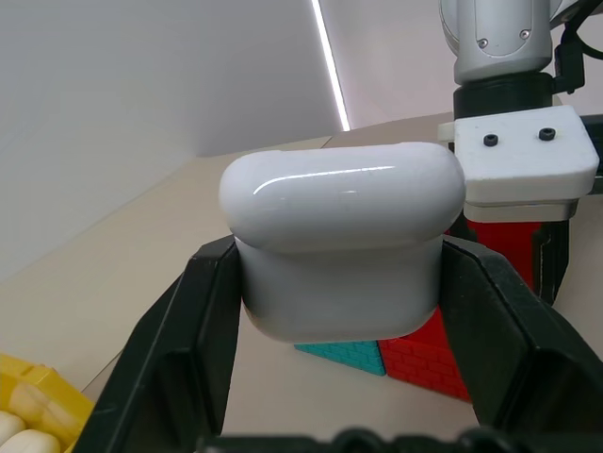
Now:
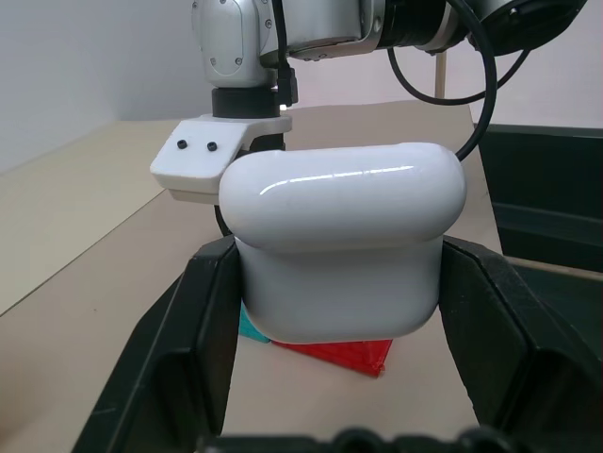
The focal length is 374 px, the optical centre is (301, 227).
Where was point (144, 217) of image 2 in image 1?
hidden
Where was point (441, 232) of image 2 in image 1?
on the gripper
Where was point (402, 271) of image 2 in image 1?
moved
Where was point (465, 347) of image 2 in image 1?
on the gripper
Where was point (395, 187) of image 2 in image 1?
moved
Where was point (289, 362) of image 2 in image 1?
[417, 405]
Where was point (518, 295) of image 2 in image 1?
on the gripper
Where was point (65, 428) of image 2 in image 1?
out of view
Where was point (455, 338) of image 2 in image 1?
on the gripper
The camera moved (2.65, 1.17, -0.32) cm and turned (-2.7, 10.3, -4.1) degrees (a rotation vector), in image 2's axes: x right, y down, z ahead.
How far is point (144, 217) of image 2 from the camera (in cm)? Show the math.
In image 1: hidden, so can't triangulate
Depth by eye: about 41.9 cm
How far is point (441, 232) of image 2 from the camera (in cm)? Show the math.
In image 1: it moves with the camera, so can't triangulate
Depth by eye: about 7.8 cm
